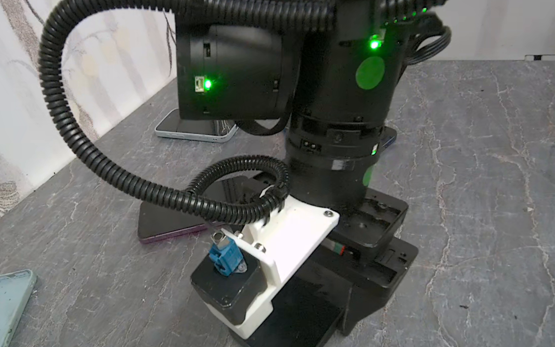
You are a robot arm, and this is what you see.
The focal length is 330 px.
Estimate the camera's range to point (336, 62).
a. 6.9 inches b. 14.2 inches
a.
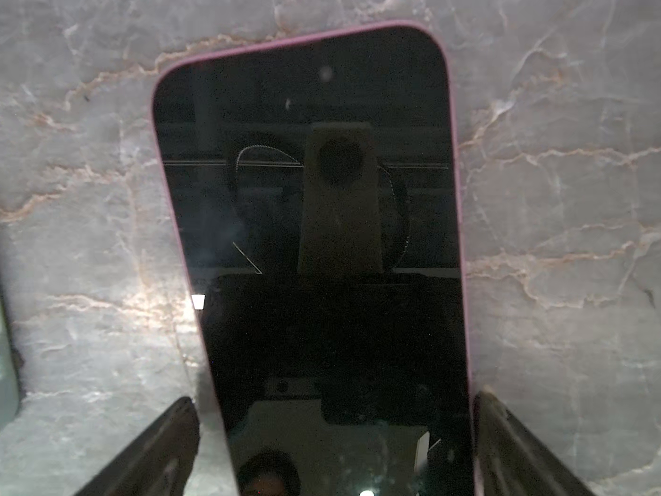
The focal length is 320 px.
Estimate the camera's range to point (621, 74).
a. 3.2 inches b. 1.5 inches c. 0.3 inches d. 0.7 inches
a.
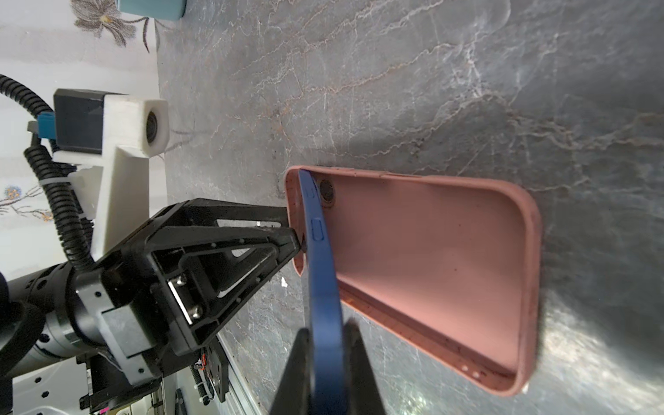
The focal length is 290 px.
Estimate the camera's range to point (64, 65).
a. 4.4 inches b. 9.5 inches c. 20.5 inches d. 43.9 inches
c.
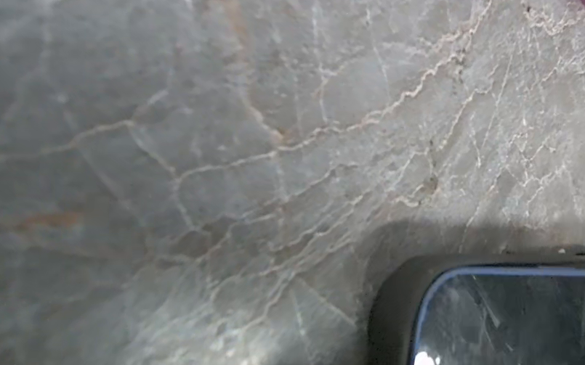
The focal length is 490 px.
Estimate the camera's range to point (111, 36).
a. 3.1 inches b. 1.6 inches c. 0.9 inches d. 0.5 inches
a.
